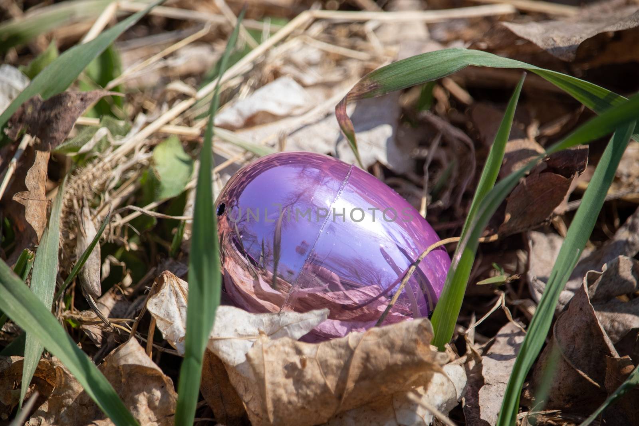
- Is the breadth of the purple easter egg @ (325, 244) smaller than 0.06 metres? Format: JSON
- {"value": true}
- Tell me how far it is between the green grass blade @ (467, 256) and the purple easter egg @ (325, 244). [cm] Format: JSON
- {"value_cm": 3.0}
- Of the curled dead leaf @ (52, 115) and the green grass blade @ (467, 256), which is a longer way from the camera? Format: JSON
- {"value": "curled dead leaf"}
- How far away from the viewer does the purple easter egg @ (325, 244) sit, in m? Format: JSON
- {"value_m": 0.140}
